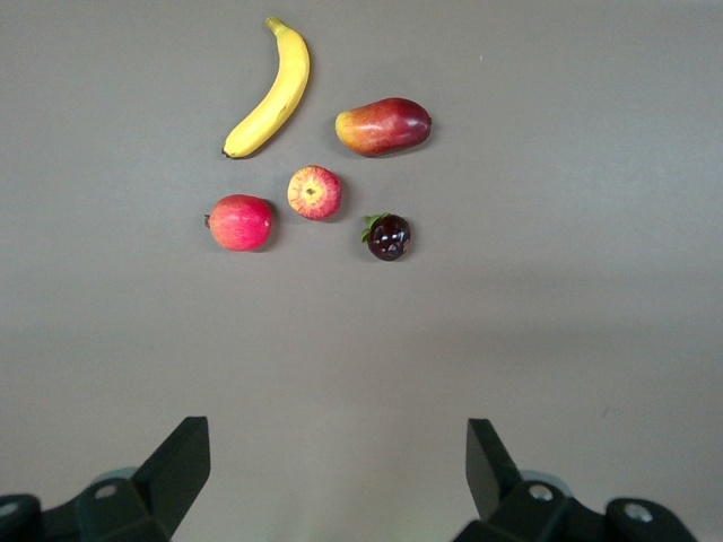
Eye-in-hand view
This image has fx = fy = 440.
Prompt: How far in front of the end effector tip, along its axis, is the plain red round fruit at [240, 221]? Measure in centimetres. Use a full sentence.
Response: Moving straight along its axis, the tool tip reaches the level of the plain red round fruit at [240, 221] after 40.2 centimetres.

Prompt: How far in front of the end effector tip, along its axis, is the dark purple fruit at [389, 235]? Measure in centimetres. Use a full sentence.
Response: Moving straight along its axis, the tool tip reaches the level of the dark purple fruit at [389, 235] after 40.9 centimetres.

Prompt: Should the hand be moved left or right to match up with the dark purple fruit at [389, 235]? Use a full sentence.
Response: The side of the gripper that the dark purple fruit at [389, 235] is on is the right.

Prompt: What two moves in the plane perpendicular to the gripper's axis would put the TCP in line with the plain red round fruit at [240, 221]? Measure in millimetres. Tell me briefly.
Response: Shift 149 millimetres left and 96 millimetres up.

